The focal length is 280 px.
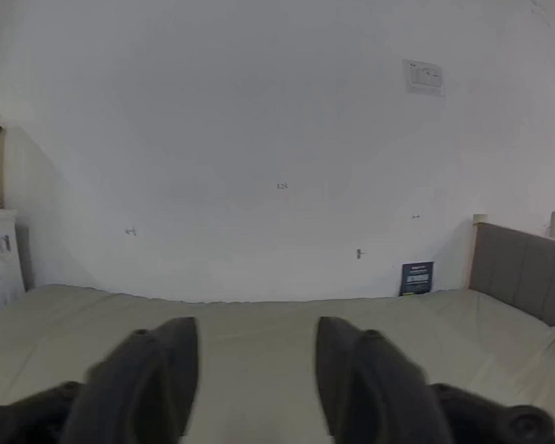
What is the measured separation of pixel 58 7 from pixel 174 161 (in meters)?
1.163

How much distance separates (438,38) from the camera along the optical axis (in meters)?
1.062

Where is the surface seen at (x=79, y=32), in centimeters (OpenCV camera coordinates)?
(-96.0, -91.2, 93.9)

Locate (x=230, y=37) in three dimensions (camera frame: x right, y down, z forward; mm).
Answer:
(-189, -776, 1012)

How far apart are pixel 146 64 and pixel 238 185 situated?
2.217 ft

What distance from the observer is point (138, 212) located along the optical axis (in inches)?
43.35

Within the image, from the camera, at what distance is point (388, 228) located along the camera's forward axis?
3.901 ft

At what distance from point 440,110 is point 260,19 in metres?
0.912

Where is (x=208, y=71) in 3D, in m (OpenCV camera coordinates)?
(-0.281, -0.619, 1.031)

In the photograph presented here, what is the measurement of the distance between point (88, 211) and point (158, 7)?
0.995 meters

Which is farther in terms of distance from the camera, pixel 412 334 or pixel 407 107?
pixel 407 107

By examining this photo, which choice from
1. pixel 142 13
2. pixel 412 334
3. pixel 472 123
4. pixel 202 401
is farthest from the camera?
pixel 472 123

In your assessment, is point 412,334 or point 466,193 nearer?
point 412,334

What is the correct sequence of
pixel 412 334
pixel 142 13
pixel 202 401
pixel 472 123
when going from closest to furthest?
pixel 202 401, pixel 412 334, pixel 142 13, pixel 472 123

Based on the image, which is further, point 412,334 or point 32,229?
point 32,229

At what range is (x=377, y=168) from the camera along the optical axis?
114.4 cm

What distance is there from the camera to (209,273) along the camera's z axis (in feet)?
3.808

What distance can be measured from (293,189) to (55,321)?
3.361 feet

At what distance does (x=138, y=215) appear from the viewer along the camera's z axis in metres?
1.103

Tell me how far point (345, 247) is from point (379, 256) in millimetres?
168

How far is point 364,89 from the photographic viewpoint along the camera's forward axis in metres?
1.086

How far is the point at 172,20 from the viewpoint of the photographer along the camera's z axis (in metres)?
0.977

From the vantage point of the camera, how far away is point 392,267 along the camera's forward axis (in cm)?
121.9
